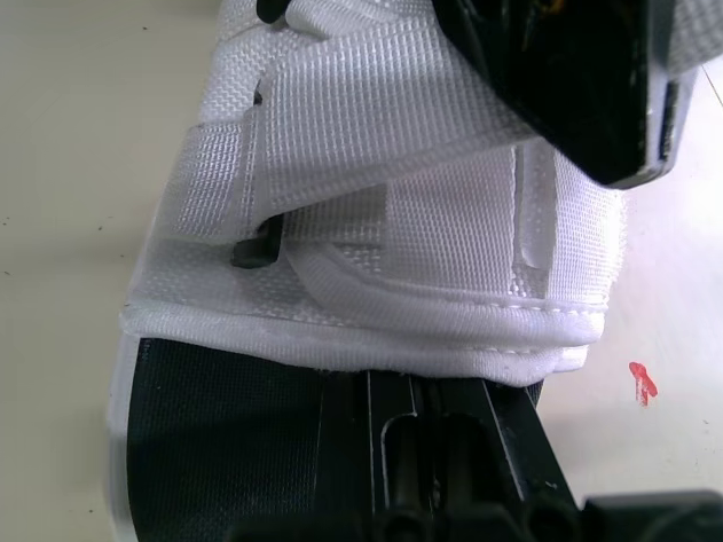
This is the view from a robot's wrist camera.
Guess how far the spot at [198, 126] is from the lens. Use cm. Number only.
6.8
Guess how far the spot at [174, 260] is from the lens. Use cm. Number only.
7.2
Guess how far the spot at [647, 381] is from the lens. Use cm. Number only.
14.4
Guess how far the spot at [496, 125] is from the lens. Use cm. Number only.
5.3
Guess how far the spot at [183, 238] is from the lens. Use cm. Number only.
6.8
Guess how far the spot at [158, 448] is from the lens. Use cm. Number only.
8.5
